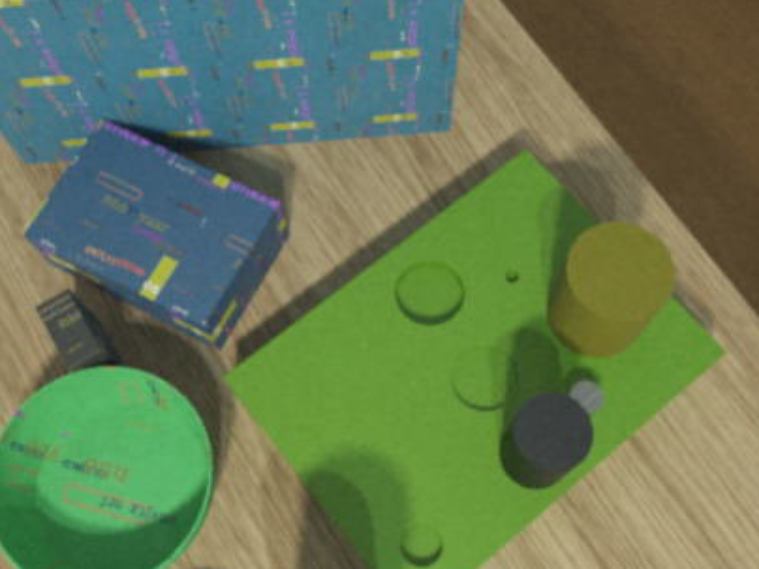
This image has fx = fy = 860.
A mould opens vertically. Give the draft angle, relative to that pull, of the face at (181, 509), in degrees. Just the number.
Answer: 90
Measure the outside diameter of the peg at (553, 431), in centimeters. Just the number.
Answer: 3.5
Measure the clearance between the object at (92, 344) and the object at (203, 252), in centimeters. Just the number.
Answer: 1.6
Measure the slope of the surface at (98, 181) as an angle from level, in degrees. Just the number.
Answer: 0
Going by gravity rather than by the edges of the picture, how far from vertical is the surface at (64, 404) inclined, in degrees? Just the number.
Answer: 14
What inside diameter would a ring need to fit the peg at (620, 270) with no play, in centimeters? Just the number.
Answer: 5.0
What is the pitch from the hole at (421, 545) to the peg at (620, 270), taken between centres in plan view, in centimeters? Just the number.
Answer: 15.1
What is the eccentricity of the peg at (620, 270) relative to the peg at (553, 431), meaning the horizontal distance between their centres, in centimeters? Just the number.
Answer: 8.3
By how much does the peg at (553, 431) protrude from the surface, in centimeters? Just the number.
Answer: 5.7
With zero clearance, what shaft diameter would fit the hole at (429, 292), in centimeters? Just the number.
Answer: 3.7
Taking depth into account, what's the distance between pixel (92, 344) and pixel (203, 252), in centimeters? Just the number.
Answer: 7.3
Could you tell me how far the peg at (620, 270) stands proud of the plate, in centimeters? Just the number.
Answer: 5.8
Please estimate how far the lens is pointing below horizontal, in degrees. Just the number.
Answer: 69
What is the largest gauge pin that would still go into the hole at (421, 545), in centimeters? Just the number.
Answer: 2.1
